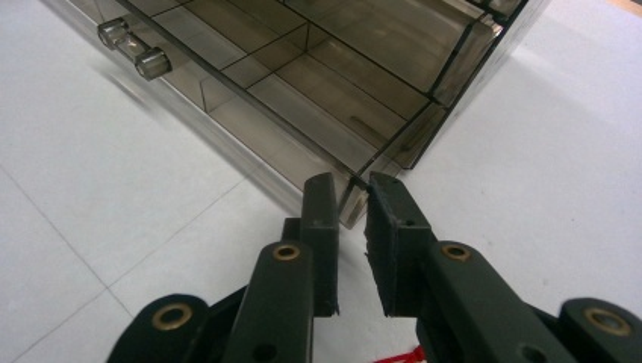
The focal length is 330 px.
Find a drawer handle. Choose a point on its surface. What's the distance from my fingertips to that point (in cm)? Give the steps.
Where the fingertips would meet: pixel (346, 206), depth ≈ 11.2 cm
Drawer handle: pixel (159, 67), depth ≈ 12.3 cm
Forward = object depth − fingertip depth = 12.3 − 11.2 = 1.1 cm
Right of the fingertips ≈ -6.9 cm
Down from the fingertips ≈ -5.2 cm
Straight-line distance = √(forward² + right² + down²) = √(1.1² + (-6.9)² + (-5.2)²) = 8.7 cm
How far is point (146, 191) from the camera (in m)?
0.122
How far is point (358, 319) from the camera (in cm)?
10.9
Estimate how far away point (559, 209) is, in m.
0.148
